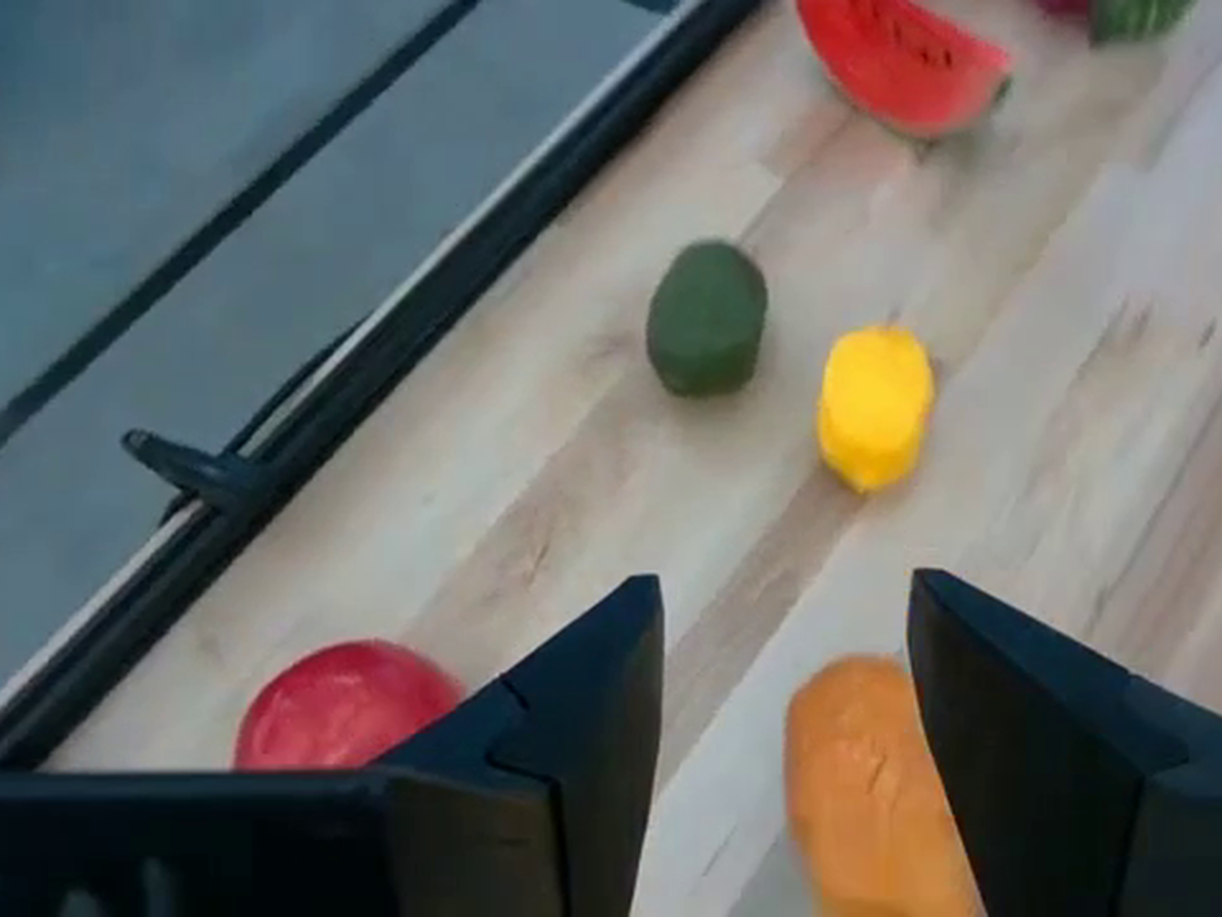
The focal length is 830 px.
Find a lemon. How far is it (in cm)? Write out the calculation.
Pixel: (877, 403)
Endpoints: (877, 327), (877, 492)
Span in the image = 492 - 327 = 165 px
Physical span ≈ 6.8 cm
Depth = focal length * physical span / span in the image = 830 * 6.8 / 165 = 34.2 cm
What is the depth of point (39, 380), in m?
1.664
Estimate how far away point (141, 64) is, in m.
2.090
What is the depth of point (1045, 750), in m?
0.071
